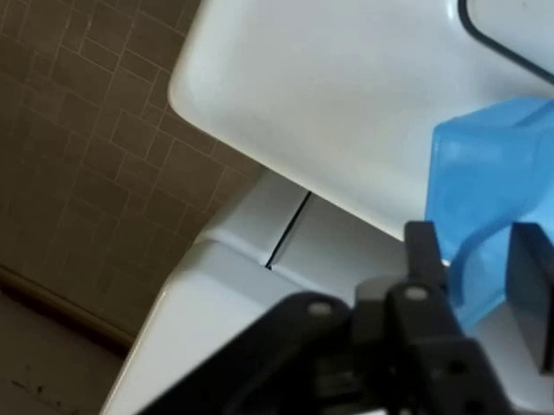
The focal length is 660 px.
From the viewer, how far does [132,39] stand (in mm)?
1239

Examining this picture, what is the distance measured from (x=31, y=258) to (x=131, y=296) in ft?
0.76

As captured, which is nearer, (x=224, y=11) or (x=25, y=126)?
(x=224, y=11)

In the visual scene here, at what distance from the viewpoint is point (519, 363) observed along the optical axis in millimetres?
335

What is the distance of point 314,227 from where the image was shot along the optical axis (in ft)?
1.25

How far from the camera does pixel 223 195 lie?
1334 mm

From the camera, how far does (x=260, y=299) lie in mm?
309

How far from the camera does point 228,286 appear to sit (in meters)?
0.31

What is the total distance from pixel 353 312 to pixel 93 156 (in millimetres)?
1294

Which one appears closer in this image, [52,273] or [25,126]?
[25,126]

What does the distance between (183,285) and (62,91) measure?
1102 mm

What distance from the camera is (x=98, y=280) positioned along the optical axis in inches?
58.69

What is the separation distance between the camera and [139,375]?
0.33 m

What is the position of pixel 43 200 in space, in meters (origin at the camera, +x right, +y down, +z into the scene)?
(-0.479, -0.015, 1.432)

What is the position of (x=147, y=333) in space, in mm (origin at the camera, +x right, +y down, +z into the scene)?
(-60, 59, 320)

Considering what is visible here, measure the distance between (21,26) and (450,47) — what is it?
47.15 inches

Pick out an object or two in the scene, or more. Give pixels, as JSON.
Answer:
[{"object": "blue scoop", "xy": [532, 167]}]

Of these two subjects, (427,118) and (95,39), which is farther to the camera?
(95,39)
